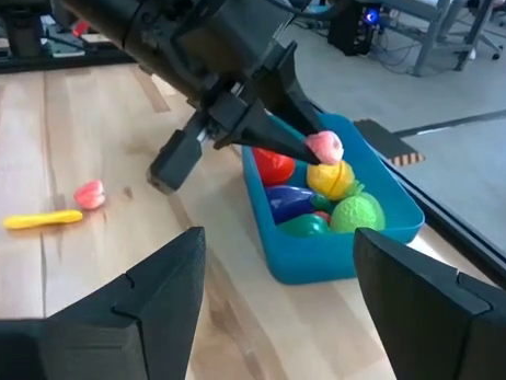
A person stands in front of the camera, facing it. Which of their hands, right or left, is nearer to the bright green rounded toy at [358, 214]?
Left.
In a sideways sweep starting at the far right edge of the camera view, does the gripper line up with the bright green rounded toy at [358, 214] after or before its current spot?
Before.
